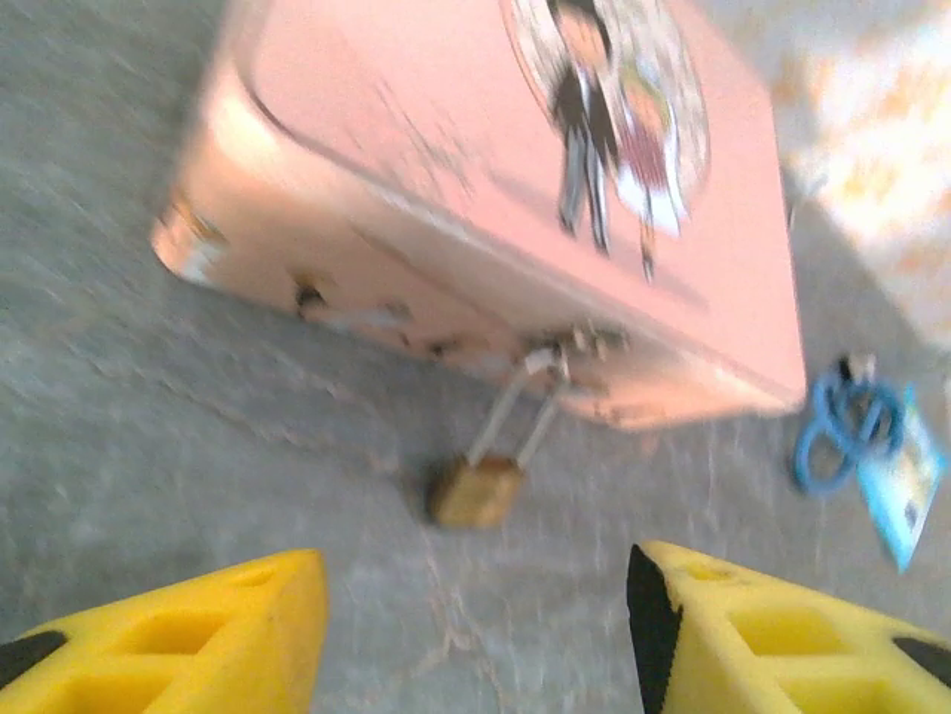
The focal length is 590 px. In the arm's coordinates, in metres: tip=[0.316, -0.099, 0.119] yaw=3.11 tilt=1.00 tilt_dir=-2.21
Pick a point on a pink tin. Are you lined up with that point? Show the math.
Pink tin: pixel (446, 179)
Spot straight below the gripper: (237, 563)
Gap right in the picture ~ 0.010 m
Gap up in the picture ~ 0.089 m
Picture right, in the arm's axes = (cos(yaw), sin(yaw)) = (cos(3.11), sin(3.11)) = (-1.000, 0.032)
Picture up, in the arm's axes = (-sin(yaw), cos(yaw)) = (-0.032, -1.000)
Move = gap right * picture right + gap up * picture up = 0.010 * (-1.000, 0.032) + 0.089 * (-0.032, -1.000) = (-0.013, -0.089) m
New position = tip + move = (0.316, -0.099) + (-0.013, -0.089) = (0.303, -0.188) m
Distance to move = sqrt((-0.013)**2 + (-0.089)**2) = 0.090 m
Lined up (within 0.02 m)? 0.090 >= 0.02, so no
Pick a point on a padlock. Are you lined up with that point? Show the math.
Padlock: pixel (476, 491)
Spot straight below the gripper: (237, 563)
Gap right in the picture ~ 0.074 m
Gap up in the picture ~ 0.023 m
Picture right, in the arm's axes = (cos(yaw), sin(yaw)) = (cos(3.11), sin(3.11)) = (-1.000, 0.032)
Picture up, in the arm's axes = (-sin(yaw), cos(yaw)) = (-0.032, -1.000)
Move = gap right * picture right + gap up * picture up = 0.074 * (-1.000, 0.032) + 0.023 * (-0.032, -1.000) = (-0.075, -0.021) m
New position = tip + move = (0.316, -0.099) + (-0.075, -0.021) = (0.241, -0.120) m
Distance to move = sqrt((-0.075)**2 + (-0.021)**2) = 0.078 m
Lined up (within 0.02 m)? 0.078 >= 0.02, so no
